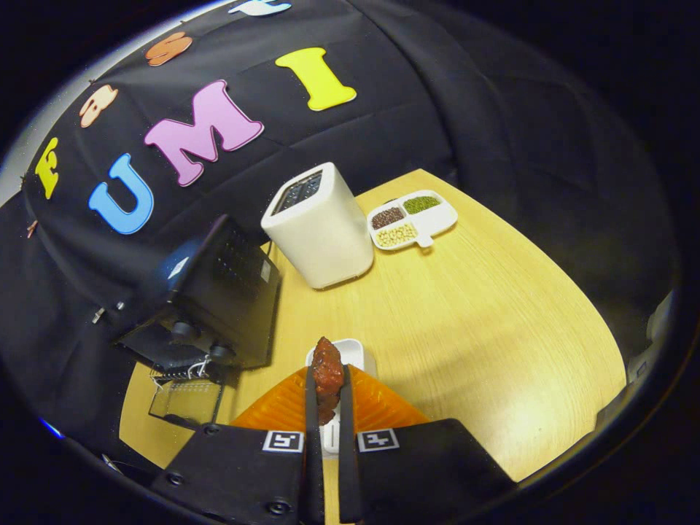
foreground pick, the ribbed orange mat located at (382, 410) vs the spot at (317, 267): The ribbed orange mat located at (382, 410)
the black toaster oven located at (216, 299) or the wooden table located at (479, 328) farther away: The black toaster oven
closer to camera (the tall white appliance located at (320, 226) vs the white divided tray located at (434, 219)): The tall white appliance
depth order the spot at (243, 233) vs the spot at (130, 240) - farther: The spot at (130, 240)
